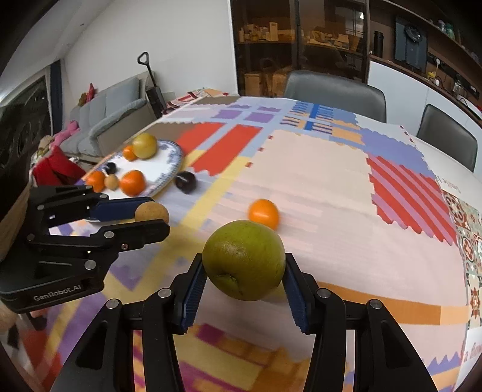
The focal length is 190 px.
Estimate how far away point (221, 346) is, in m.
0.118
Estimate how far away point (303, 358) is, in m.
0.105
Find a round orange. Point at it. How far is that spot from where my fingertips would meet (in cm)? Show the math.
Where the fingertips would meet: pixel (245, 259), depth ≈ 12.9 cm
Round orange: pixel (263, 211), depth ≈ 17.5 cm
Ahead = object depth − fingertip depth = 17.5 − 12.9 = 4.6 cm
Right of the fingertips ≈ 1.7 cm
Down from the fingertips ≈ -3.3 cm
Distance = √(ahead² + right² + down²) = √(4.6² + 1.7² + (-3.3)²) = 5.9 cm
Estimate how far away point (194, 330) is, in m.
0.128
